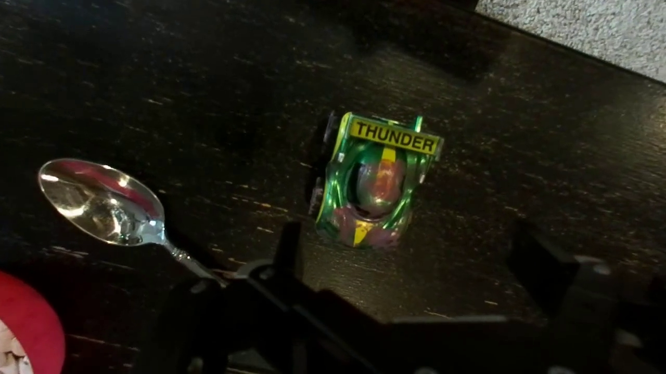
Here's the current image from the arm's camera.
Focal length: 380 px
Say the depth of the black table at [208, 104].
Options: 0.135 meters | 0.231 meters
0.231 meters
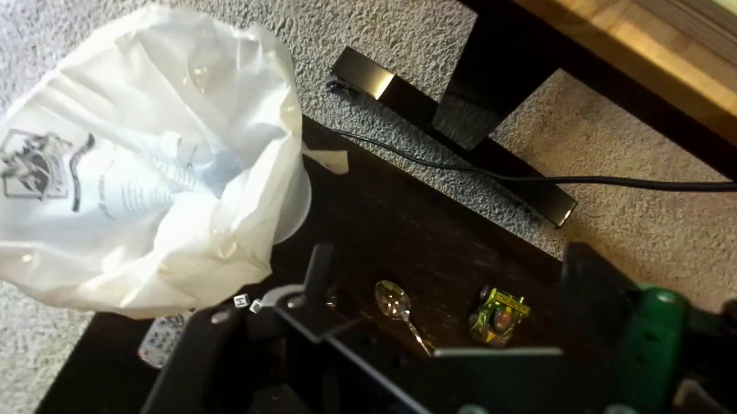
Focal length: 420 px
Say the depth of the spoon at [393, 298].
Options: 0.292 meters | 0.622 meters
0.622 meters
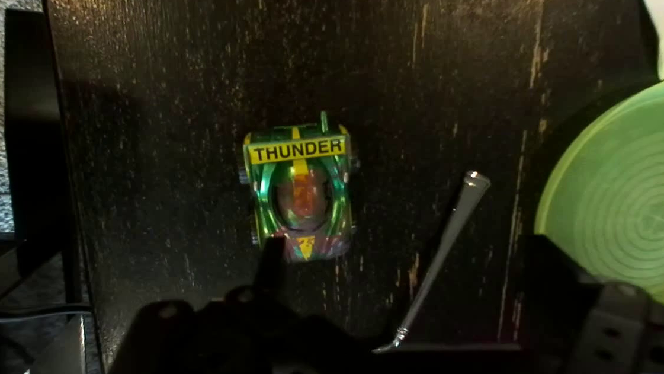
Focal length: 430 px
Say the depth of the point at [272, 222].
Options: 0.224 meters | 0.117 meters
0.224 meters
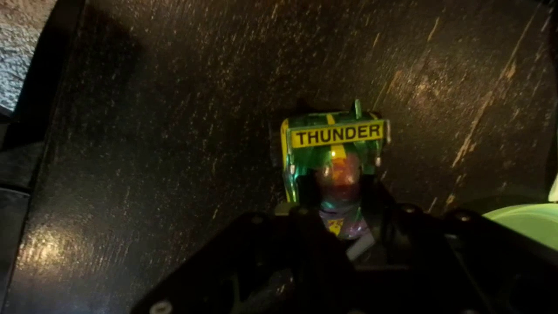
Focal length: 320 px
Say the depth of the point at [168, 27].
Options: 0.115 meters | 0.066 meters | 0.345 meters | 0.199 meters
0.199 meters
